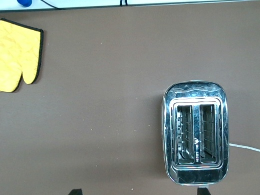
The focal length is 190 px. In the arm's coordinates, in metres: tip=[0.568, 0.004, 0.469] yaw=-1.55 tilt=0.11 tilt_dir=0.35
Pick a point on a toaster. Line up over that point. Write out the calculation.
Toaster: pixel (196, 133)
Going straight down, the gripper lands at: (153, 138)
Gap right in the image ≈ 0.105 m
Gap up in the image ≈ 0.028 m
Image right, in the arm's axes = (cos(yaw), sin(yaw)) = (cos(-1.55), sin(-1.55)) = (0.021, -1.000)
Image up, in the arm's axes = (-sin(yaw), cos(yaw)) = (1.000, 0.021)
Move = gap right × image right + gap up × image up = 0.105 × (0.021, -1.000) + 0.028 × (1.000, 0.021) = (0.030, -0.104) m
New position = tip + move = (0.568, 0.004) + (0.030, -0.104) = (0.598, -0.100) m
Length of the move = √(0.030² + (-0.104)²) = 0.108 m
Lined up to begin with (within 0.02 m)? 0.108 ≥ 0.02, so no
